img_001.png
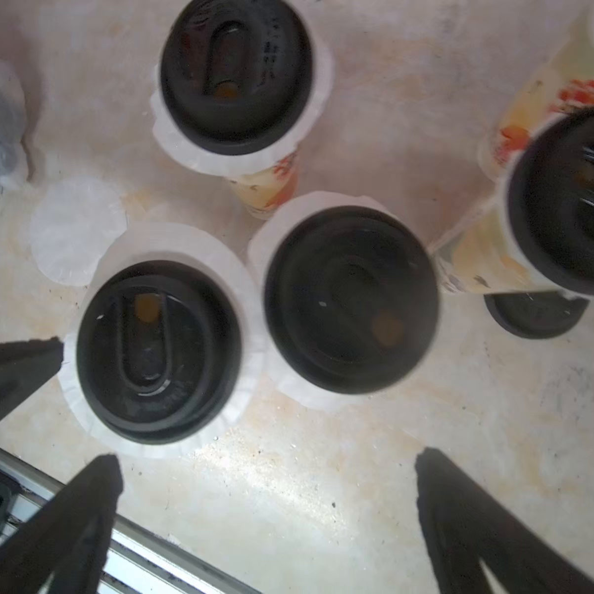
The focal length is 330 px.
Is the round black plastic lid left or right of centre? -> Left.
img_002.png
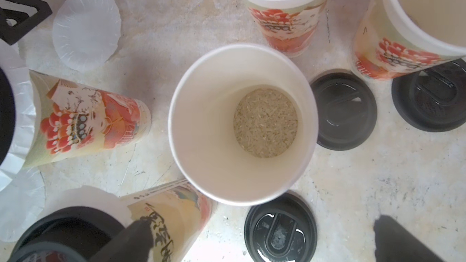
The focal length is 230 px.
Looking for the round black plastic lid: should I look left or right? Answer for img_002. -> Right.
